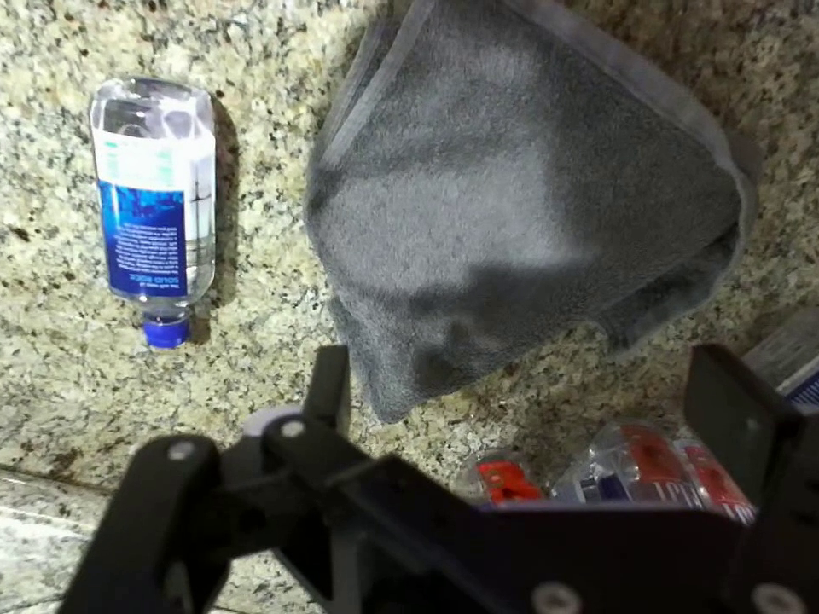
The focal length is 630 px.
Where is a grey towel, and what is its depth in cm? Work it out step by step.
Position in the image: (504, 196)
Endpoints: (309, 236), (710, 115)
Size in the image = √((710 - 309)² + (236 - 115)²) = 419 px
True size ≈ 25.1 cm
Distance = focal length · true size / size in the image = 630 · 25.1 / 419 = 37.7 cm
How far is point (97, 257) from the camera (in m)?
0.455
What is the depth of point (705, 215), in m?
0.382
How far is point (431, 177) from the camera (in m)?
0.410
